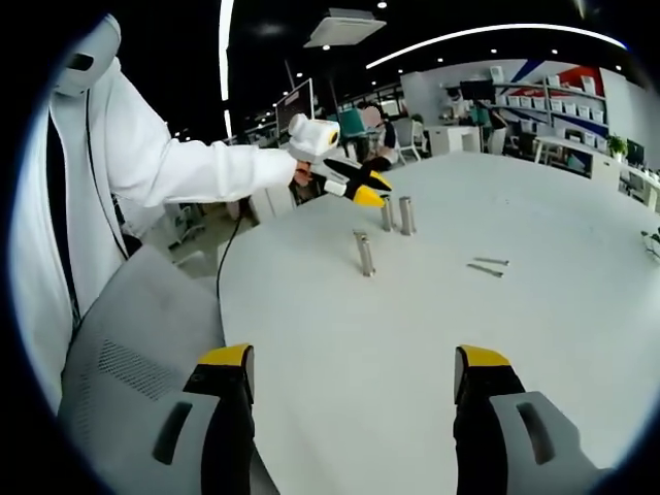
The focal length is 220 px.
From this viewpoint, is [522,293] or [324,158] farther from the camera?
[324,158]

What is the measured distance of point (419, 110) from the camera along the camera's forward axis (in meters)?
4.42

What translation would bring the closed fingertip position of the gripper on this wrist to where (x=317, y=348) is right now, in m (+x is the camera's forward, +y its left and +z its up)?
(0.089, 0.031, -0.038)

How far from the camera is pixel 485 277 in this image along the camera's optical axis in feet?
0.76

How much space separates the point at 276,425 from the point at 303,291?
187 mm

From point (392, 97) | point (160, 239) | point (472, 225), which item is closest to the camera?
point (472, 225)

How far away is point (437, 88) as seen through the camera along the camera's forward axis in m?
3.85

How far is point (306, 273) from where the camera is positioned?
1.110 ft

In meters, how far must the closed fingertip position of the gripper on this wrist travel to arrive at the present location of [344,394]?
0.07

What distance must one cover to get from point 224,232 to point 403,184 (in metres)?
3.26

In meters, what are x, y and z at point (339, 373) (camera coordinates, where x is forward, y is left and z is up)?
(0.182, 0.003, -0.113)

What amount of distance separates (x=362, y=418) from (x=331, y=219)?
0.42 metres

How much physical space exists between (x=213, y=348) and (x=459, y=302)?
32.2cm

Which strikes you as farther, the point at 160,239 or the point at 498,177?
the point at 160,239

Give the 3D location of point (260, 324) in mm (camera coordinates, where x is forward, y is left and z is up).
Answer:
(263, 108, -94)

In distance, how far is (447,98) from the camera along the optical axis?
151.51 inches

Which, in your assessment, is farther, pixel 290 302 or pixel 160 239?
pixel 160 239

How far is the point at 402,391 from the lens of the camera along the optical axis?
153 mm

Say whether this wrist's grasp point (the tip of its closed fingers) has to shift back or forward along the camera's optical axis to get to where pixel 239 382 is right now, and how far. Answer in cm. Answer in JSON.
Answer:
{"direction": "back", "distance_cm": 5.7}

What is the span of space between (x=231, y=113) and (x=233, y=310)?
16.513 feet

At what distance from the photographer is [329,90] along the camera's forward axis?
1.57 meters

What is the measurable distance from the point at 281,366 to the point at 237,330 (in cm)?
9.9

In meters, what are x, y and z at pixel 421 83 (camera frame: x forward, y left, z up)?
(4.020, -1.968, 4.273)

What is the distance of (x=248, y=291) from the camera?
335 millimetres

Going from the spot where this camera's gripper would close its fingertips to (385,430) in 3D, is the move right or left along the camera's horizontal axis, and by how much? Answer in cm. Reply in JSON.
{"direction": "right", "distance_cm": 2.9}

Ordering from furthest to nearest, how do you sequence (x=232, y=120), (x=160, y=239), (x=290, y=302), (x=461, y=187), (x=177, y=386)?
1. (x=232, y=120)
2. (x=160, y=239)
3. (x=461, y=187)
4. (x=290, y=302)
5. (x=177, y=386)

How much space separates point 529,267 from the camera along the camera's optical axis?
8.50 inches
